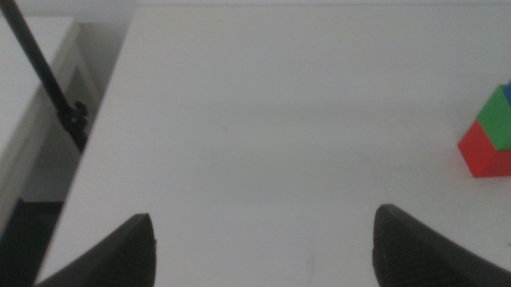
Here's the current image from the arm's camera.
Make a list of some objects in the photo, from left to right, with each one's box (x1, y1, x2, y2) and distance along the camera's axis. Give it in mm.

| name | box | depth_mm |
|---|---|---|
| black metal pole | [0, 0, 87, 152] | 558 |
| red block | [458, 120, 511, 178] | 395 |
| green block | [477, 85, 511, 151] | 374 |
| blue block | [503, 82, 511, 105] | 361 |

